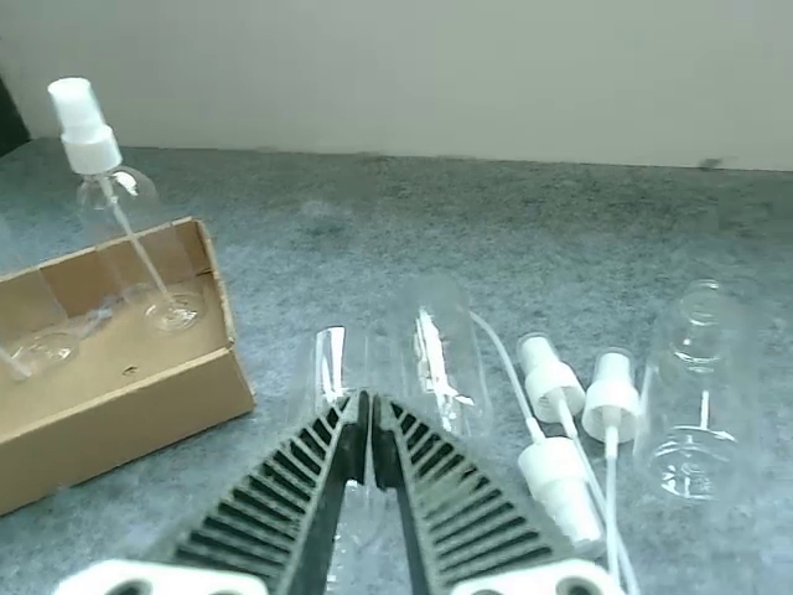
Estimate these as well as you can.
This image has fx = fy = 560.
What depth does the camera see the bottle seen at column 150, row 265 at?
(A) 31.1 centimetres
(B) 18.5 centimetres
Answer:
(A)
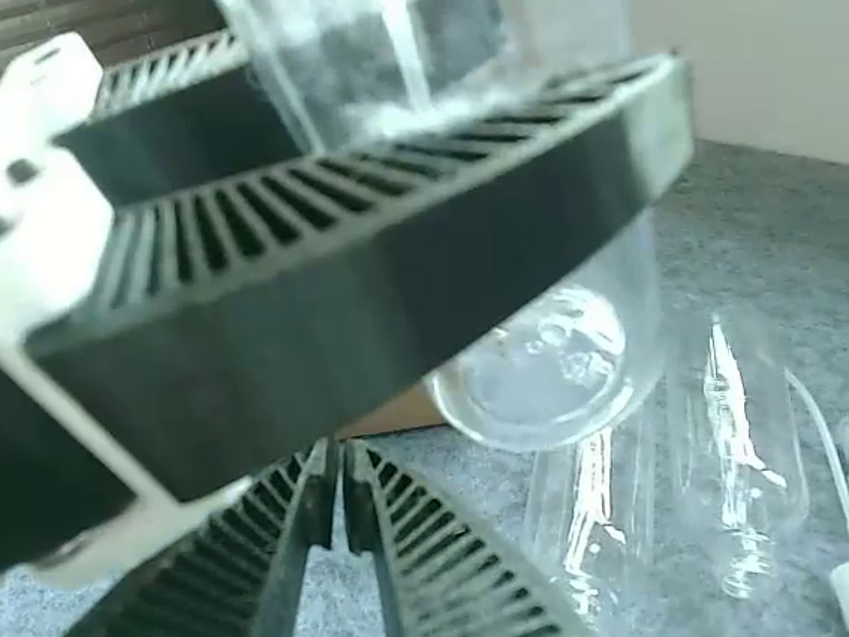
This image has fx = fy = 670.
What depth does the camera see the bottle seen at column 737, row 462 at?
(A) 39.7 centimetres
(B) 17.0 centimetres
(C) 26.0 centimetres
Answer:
(C)
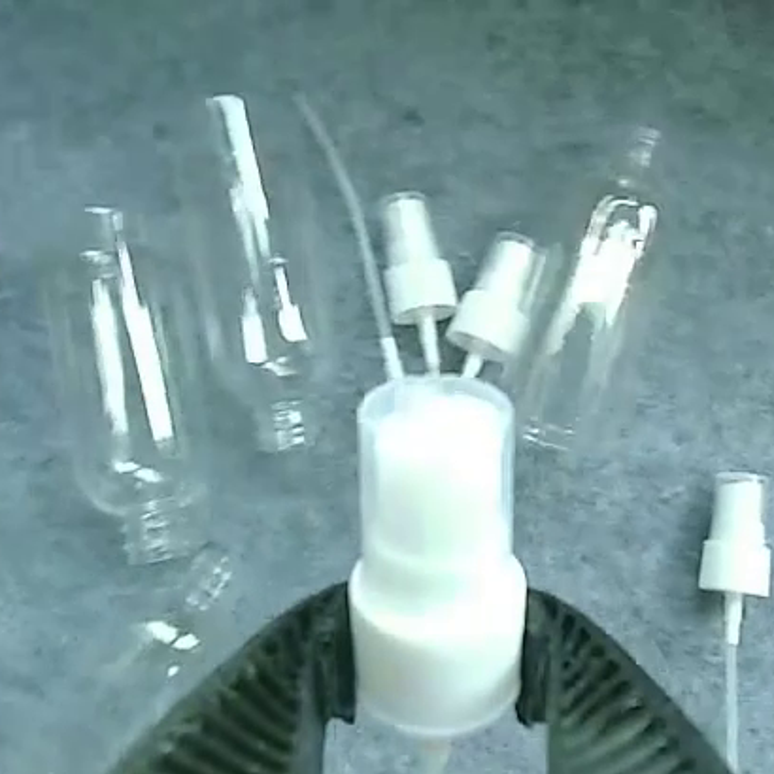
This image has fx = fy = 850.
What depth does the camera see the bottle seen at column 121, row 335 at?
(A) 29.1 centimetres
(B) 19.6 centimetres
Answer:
(A)
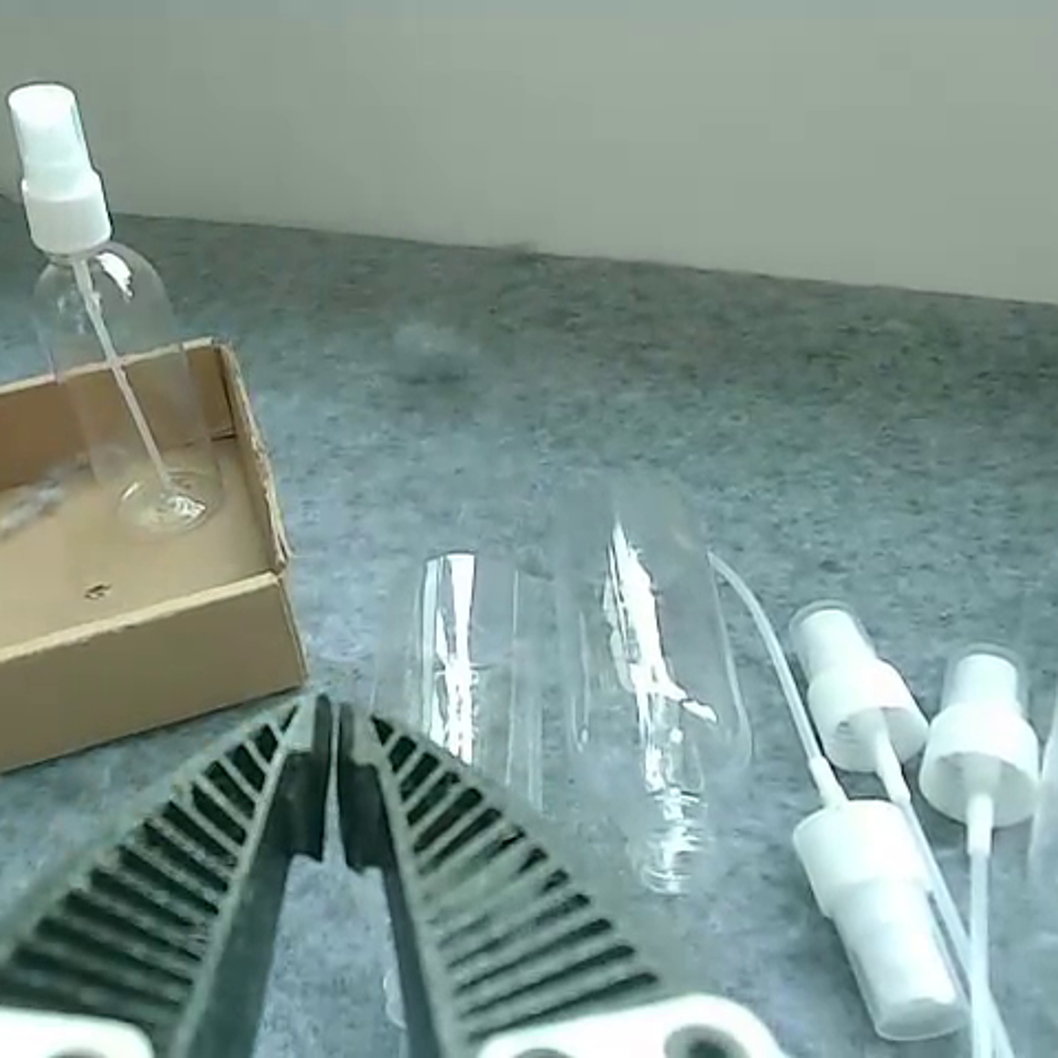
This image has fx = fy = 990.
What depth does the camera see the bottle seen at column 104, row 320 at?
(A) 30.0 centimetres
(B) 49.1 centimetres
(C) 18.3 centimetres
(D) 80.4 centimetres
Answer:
(A)
